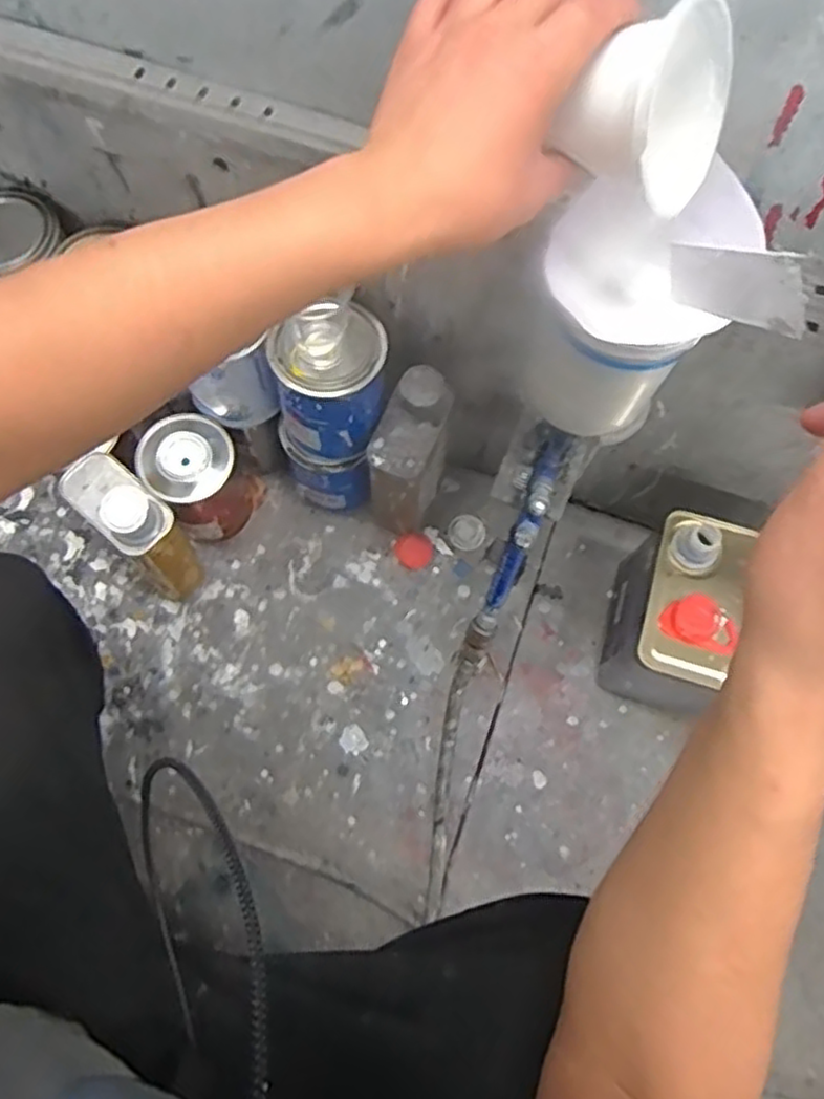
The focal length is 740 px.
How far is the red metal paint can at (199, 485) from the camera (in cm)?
84.4
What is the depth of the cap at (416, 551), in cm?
88.5
